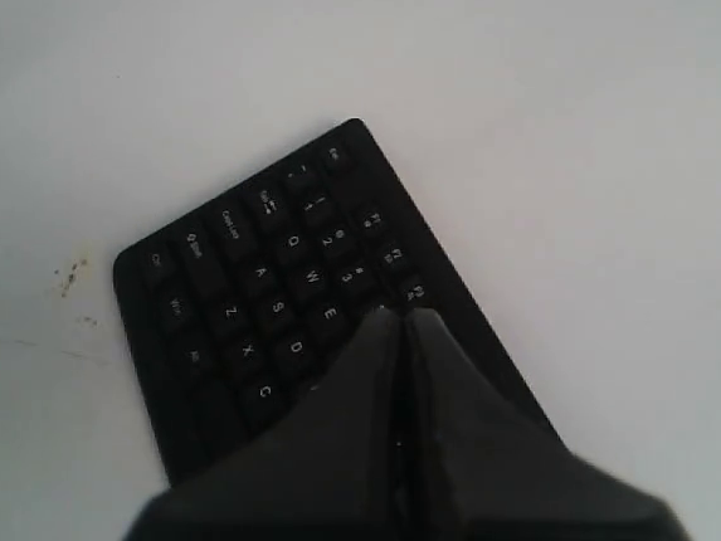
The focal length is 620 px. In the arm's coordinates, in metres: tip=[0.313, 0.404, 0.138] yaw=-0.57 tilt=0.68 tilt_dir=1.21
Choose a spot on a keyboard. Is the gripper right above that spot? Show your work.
Keyboard: at (244, 296)
Spot straight below the gripper: (446, 402)
Error right in the image ≈ -0.087 m
Error up in the image ≈ 0.043 m
Image right, in the arm's axes = (cos(yaw), sin(yaw)) = (cos(-0.57), sin(-0.57)) = (0.842, -0.540)
Image up, in the arm's axes = (-sin(yaw), cos(yaw)) = (0.540, 0.842)
Move = error right * image right + error up * image up = -0.087 * (0.842, -0.540) + 0.043 * (0.540, 0.842) = (-0.050, 0.083) m
New position = tip + move = (0.313, 0.404) + (-0.050, 0.083) = (0.263, 0.487) m
Distance to move = sqrt((-0.050)^2 + 0.083^2) = 0.097 m
Lined up (within 0.02 m)? 0.097 >= 0.02, so no
